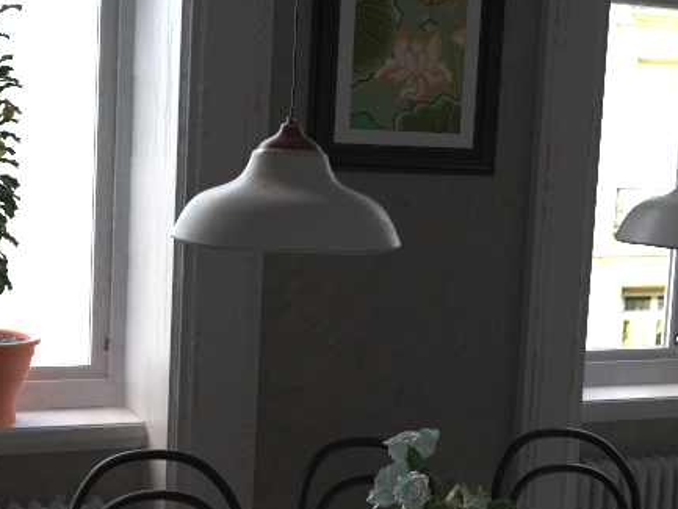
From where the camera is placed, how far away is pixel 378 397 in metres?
3.46

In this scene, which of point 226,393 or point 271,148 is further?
point 226,393

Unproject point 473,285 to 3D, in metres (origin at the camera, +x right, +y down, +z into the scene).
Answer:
(0.34, 0.08, 3.54)

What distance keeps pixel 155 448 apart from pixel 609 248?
18.6 ft

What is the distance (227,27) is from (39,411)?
107cm

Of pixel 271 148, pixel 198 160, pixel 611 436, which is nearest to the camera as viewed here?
pixel 271 148

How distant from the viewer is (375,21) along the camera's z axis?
11.0 ft

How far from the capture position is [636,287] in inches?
341

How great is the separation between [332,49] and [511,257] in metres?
0.73

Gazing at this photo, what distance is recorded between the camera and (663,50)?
28.1ft

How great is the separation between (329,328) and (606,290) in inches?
215

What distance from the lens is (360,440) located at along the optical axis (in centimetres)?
328

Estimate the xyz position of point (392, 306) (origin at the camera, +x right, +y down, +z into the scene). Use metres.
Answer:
(0.13, 0.13, 3.45)

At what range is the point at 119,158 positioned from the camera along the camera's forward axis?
11.5ft

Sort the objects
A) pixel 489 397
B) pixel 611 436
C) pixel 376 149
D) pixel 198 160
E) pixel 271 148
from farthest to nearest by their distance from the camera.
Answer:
pixel 611 436 → pixel 489 397 → pixel 376 149 → pixel 198 160 → pixel 271 148

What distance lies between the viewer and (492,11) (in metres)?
3.46

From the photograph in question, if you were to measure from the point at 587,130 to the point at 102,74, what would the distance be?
125 cm

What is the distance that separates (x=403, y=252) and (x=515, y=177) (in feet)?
1.21

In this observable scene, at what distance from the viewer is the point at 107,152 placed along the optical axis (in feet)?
11.5

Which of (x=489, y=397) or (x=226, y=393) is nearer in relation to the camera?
(x=226, y=393)

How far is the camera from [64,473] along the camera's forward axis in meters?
3.36

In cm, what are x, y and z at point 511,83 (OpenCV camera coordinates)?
(44, -43, 353)

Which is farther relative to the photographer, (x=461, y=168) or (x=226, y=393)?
(x=461, y=168)
